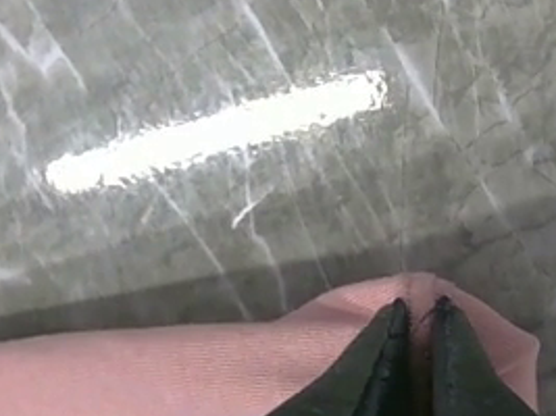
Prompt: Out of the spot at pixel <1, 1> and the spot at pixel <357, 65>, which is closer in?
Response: The spot at pixel <357, 65>

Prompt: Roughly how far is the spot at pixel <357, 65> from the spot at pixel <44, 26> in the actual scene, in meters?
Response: Roughly 0.08 m

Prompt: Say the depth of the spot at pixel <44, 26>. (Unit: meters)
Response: Roughly 0.23 m

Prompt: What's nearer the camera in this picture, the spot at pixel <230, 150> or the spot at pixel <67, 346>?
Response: The spot at pixel <230, 150>

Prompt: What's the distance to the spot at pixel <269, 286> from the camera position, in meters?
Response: Roughly 0.22 m

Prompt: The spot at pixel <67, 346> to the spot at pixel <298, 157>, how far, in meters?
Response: Roughly 0.09 m

